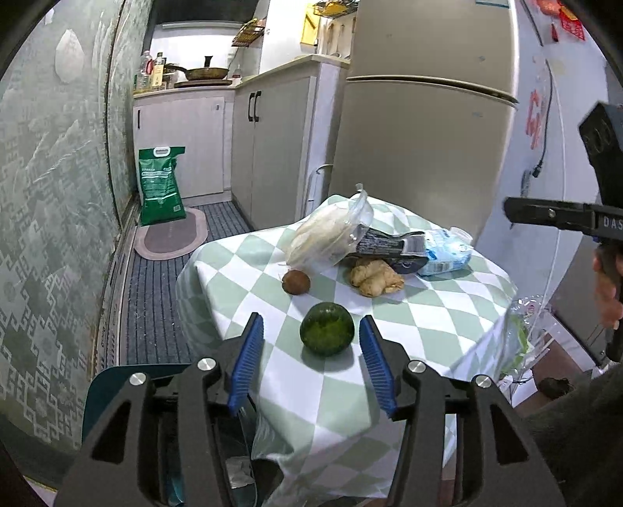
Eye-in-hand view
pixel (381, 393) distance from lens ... 7.7cm.
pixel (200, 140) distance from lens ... 113.0cm.
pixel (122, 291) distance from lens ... 63.1cm.
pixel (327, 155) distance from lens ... 61.1cm.
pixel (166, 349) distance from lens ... 55.3cm.
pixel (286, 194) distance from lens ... 71.3cm.
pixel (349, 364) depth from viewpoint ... 11.9cm.
